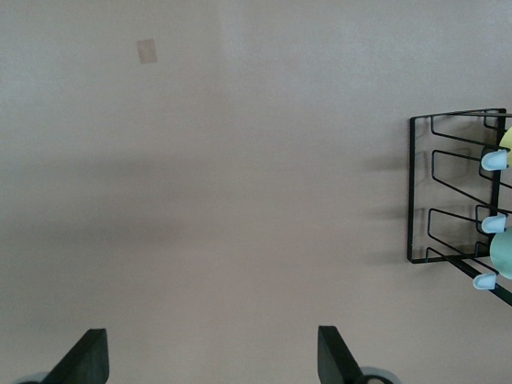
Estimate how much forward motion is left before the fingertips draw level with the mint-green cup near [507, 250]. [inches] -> 9 inches
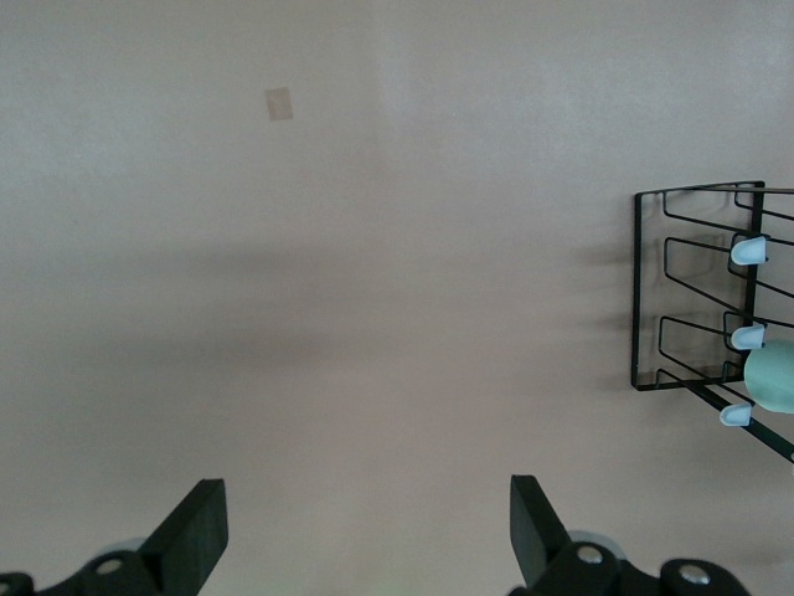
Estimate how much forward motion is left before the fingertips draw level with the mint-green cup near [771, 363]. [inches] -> 9 inches
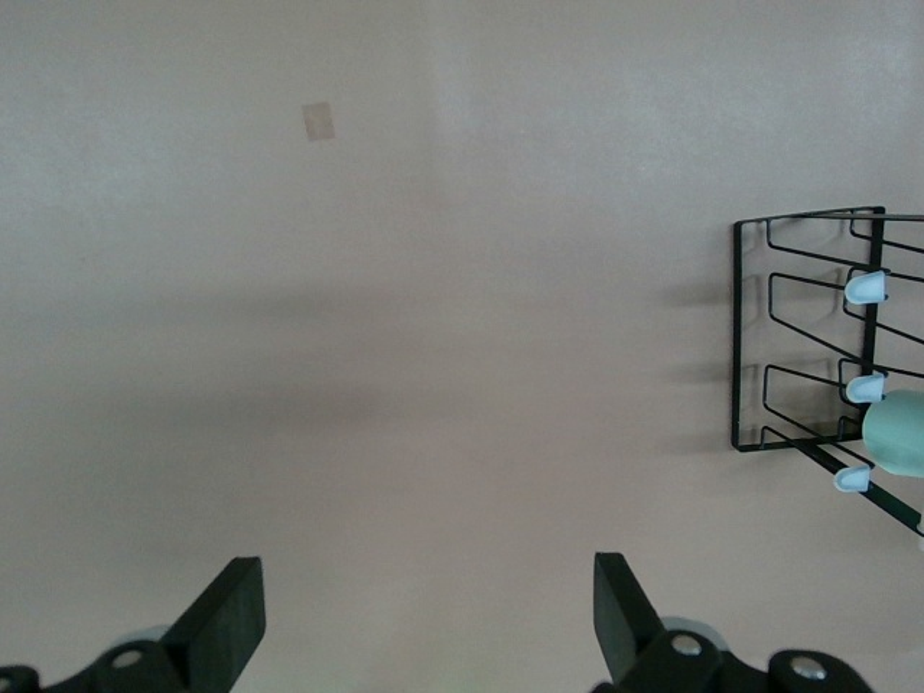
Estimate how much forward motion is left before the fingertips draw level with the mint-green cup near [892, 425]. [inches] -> 9 inches
